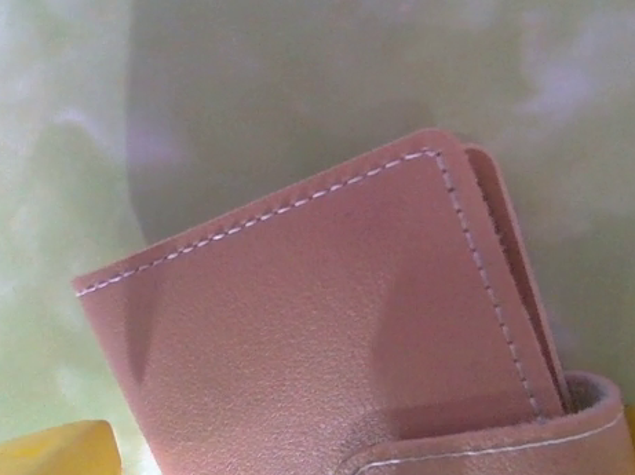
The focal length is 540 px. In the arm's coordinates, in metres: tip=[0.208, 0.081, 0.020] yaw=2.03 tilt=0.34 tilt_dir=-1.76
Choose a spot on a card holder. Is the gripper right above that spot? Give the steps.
Card holder: at (331, 355)
Spot straight below the gripper: (362, 439)
Offset right in the image: about -0.002 m
Offset up in the image: about 0.020 m
Image right, in the arm's axes = (cos(yaw), sin(yaw)) = (cos(2.03), sin(2.03)) = (-0.443, 0.896)
Image up, in the arm's axes = (-sin(yaw), cos(yaw)) = (-0.896, -0.443)
Move = offset right * image right + offset up * image up = -0.002 * (-0.443, 0.896) + 0.020 * (-0.896, -0.443) = (-0.017, -0.011) m
New position = tip + move = (0.208, 0.081) + (-0.017, -0.011) = (0.191, 0.070) m
Length of the move = sqrt((-0.017)^2 + (-0.011)^2) = 0.02025 m
Lined up (within 0.02 m)? 0.02025 >= 0.02, so no
